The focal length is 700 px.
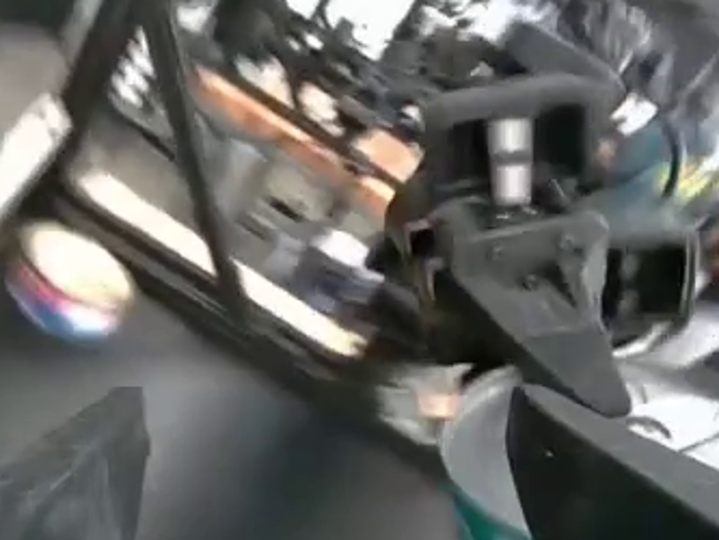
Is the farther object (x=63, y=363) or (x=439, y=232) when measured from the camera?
(x=63, y=363)

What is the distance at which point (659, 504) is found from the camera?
2.92 inches

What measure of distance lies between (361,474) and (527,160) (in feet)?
1.299

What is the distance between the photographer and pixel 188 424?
505 millimetres

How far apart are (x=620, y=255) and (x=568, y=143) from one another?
6.5 centimetres

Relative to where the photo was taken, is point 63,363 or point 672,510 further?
point 63,363

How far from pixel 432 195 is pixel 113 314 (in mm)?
353

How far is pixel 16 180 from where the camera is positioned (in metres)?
0.576

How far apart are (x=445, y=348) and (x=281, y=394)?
0.358 meters

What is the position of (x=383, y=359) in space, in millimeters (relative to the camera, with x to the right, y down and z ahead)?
(20, 83, 653)

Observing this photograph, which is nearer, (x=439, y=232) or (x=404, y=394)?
(x=439, y=232)

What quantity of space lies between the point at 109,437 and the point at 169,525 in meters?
0.370

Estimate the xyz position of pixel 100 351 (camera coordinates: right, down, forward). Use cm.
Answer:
(-20.0, 6.2, 52.0)

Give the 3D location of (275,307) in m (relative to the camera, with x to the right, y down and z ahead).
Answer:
(-0.084, 0.037, 0.687)

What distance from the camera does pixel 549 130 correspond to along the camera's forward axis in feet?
0.821

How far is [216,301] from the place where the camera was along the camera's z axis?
656mm

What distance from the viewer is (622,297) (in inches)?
11.84

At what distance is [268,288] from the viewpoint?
0.715m

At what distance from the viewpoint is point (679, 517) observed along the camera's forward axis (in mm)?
71

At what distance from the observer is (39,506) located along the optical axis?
0.063 meters

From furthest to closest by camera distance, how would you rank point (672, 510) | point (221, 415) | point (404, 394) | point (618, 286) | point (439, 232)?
point (404, 394)
point (221, 415)
point (618, 286)
point (439, 232)
point (672, 510)

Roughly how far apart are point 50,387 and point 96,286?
0.093 m

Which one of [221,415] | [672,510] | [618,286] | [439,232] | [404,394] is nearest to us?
[672,510]
